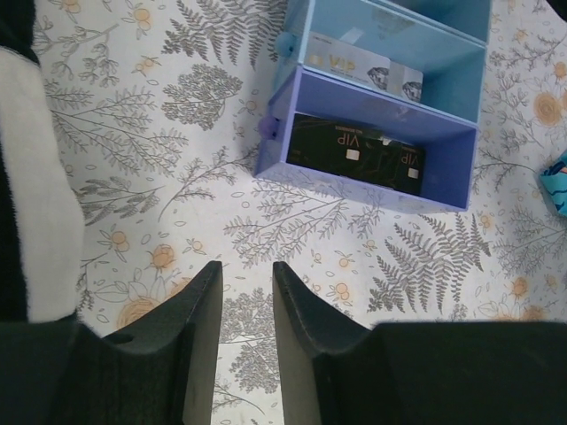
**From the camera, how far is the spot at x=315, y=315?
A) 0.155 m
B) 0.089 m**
B) 0.089 m

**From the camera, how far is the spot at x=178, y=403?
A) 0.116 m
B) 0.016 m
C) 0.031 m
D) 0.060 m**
D) 0.060 m

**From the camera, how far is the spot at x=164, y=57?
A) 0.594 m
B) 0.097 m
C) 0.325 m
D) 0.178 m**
C) 0.325 m

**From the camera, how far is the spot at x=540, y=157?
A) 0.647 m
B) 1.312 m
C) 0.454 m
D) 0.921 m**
C) 0.454 m

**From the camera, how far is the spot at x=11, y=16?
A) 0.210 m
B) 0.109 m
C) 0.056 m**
A) 0.210 m

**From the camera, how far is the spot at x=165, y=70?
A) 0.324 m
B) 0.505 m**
A) 0.324 m

